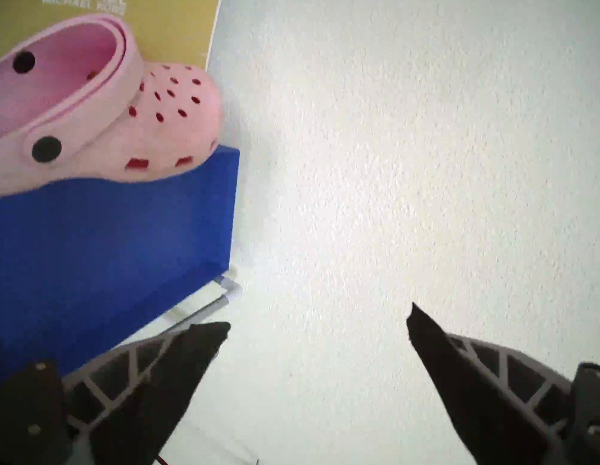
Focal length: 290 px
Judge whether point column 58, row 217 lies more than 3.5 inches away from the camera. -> Yes.
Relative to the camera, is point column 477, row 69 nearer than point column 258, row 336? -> Yes.
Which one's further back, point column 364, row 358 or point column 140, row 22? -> Point column 364, row 358.
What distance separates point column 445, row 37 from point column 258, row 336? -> 17.8 inches.
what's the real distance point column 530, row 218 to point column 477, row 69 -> 5.7 inches.
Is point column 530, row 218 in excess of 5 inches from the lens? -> Yes.
